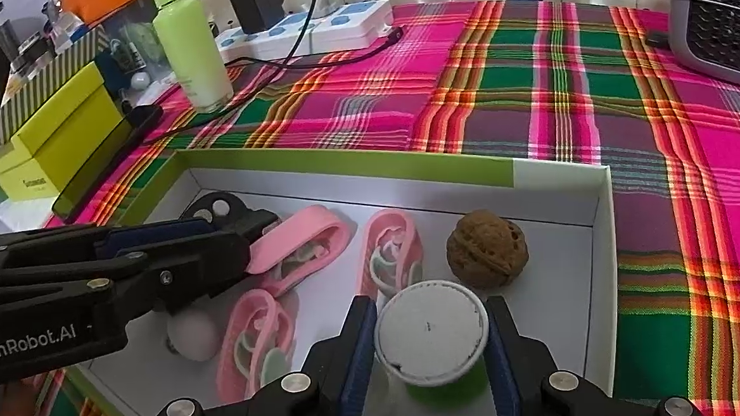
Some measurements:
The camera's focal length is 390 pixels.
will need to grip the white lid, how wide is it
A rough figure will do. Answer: approx. 32 millimetres
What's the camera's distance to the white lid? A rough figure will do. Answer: approx. 104 millimetres
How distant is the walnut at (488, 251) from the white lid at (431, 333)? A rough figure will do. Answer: approx. 40 millimetres
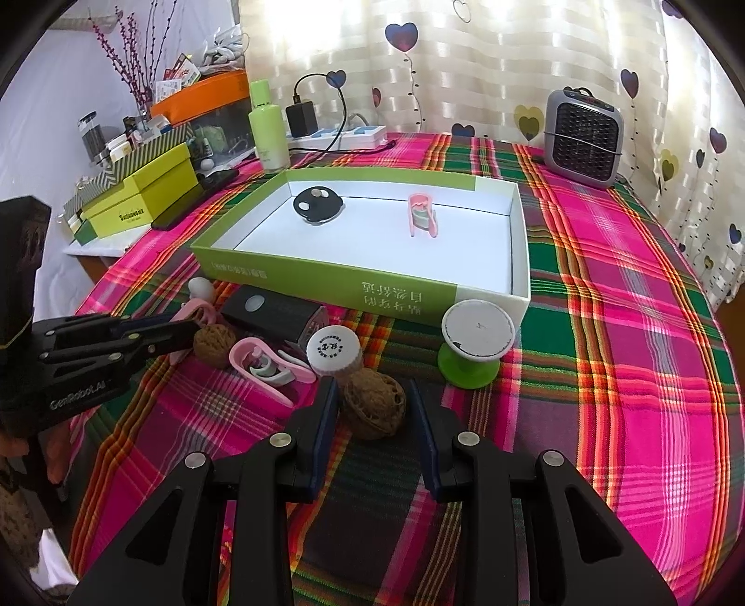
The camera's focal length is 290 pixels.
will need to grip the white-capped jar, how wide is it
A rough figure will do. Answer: approx. 27 millimetres
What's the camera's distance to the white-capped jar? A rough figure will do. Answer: approx. 138 millimetres
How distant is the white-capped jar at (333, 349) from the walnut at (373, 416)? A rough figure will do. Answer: approx. 43 millimetres
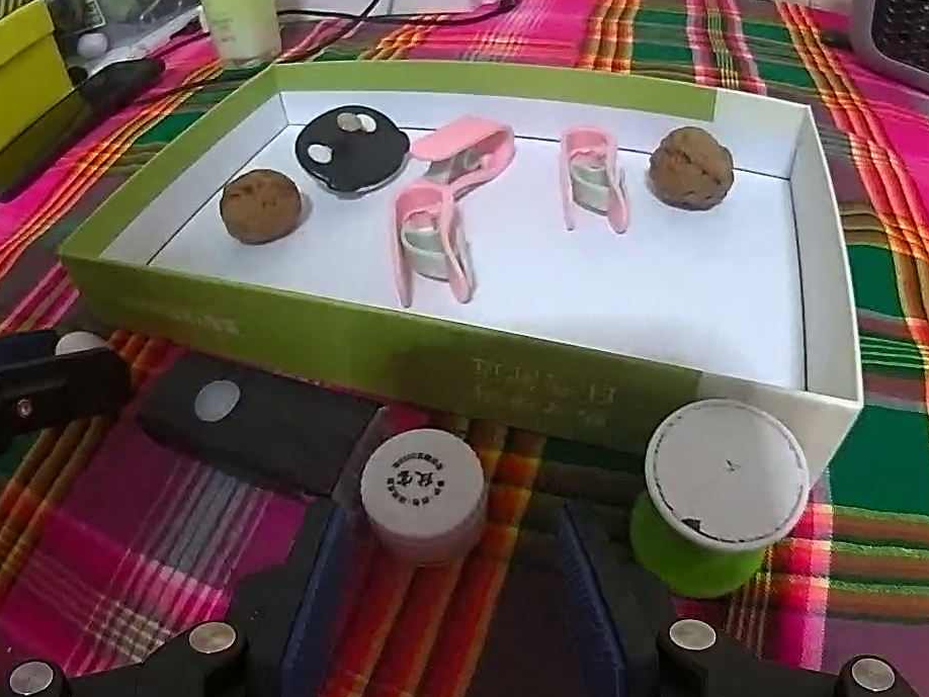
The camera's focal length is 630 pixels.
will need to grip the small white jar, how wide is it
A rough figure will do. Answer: approx. 27 millimetres
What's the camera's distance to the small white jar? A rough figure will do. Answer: approx. 129 millimetres
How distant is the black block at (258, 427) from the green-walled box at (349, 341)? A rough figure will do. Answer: approx. 31 millimetres
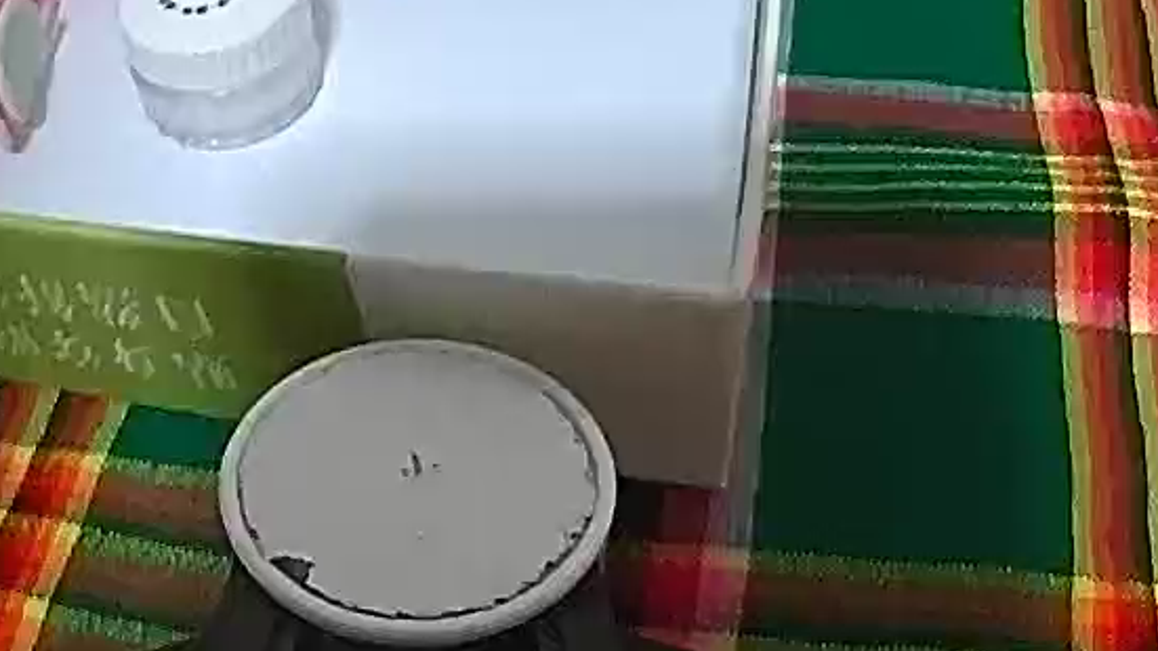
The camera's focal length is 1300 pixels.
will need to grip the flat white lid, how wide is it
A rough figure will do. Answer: approx. 35 millimetres
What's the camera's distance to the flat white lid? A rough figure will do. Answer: approx. 110 millimetres
